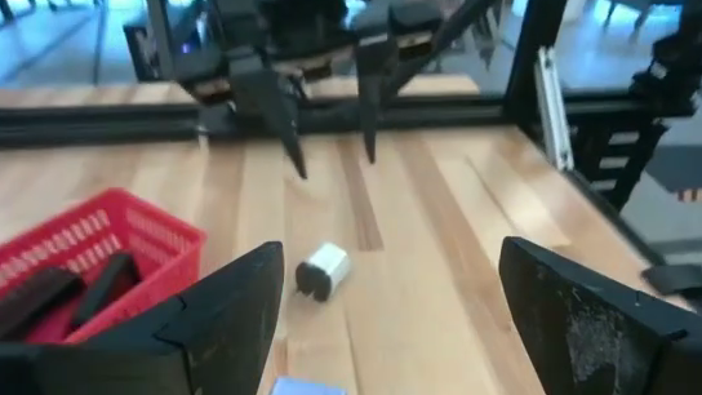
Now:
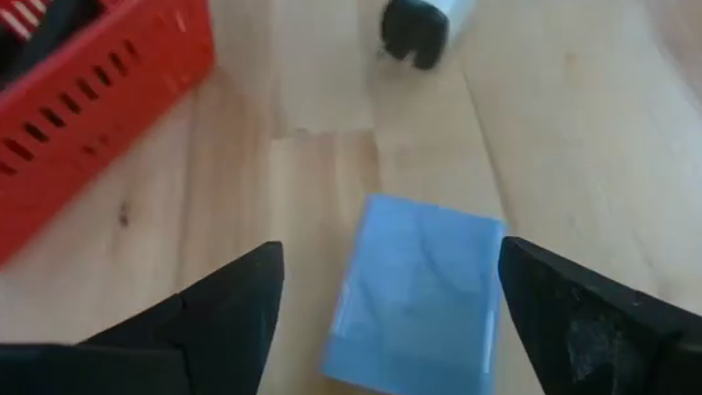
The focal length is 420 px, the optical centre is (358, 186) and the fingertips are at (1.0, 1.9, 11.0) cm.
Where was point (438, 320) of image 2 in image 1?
out of view
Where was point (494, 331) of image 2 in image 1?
out of view
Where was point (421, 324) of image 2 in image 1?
out of view
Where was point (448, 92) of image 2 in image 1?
[332, 316]
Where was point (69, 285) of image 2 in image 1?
out of view
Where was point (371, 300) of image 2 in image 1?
out of view
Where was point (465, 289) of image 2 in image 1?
out of view
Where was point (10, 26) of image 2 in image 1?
[73, 270]
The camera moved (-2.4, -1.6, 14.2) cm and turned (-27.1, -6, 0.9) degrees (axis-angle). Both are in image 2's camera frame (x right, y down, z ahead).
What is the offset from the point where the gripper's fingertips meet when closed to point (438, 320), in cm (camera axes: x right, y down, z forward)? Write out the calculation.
Match in image 1: out of view, so can't triangulate
Depth by eye ≈ 11.3 cm
Right of the camera = (x - centre x) · depth / focal length = (438 - 358) · 11.3 / 420 = 2.2 cm
Down from the camera = (y - centre y) · depth / focal length = (320 - 186) · 11.3 / 420 = 3.6 cm
Offset = (right, down, depth) - fingertips = (2.2, 3.6, 11.3) - (1.0, 1.9, 11.0) = (1.2, 1.7, 0.3) cm
Is that point where the fingertips would close? maybe
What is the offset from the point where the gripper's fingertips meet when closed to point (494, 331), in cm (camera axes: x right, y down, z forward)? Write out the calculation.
Match in image 1: out of view, so can't triangulate
Depth by eye ≈ 11.2 cm
Right of the camera = (x - centre x) · depth / focal length = (494 - 358) · 11.2 / 420 = 3.6 cm
Down from the camera = (y - centre y) · depth / focal length = (331 - 186) · 11.2 / 420 = 3.9 cm
Offset = (right, down, depth) - fingertips = (3.6, 3.9, 11.2) - (1.0, 1.9, 11.0) = (2.6, 2.0, 0.2) cm
Is that point where the fingertips would close? no
